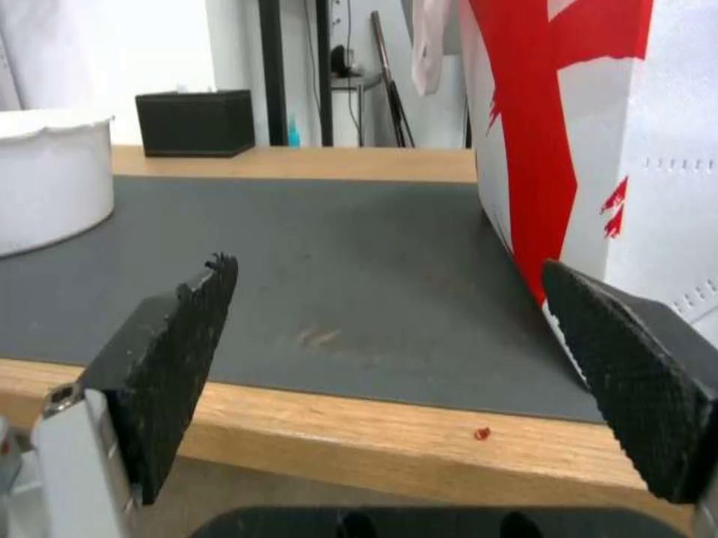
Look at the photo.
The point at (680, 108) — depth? 6.8 inches
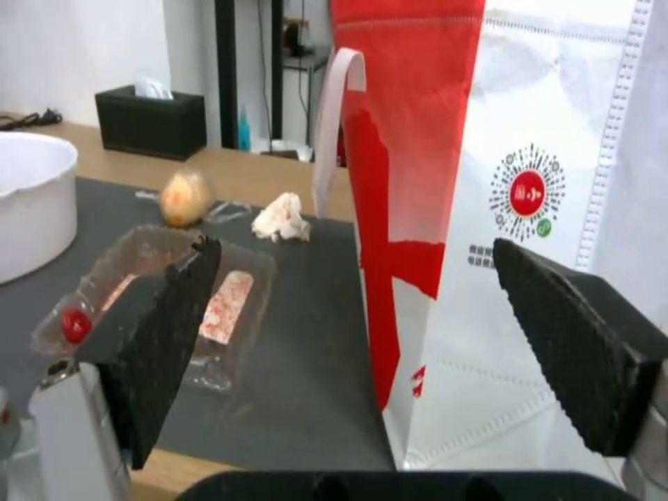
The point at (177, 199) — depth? 21.7 inches
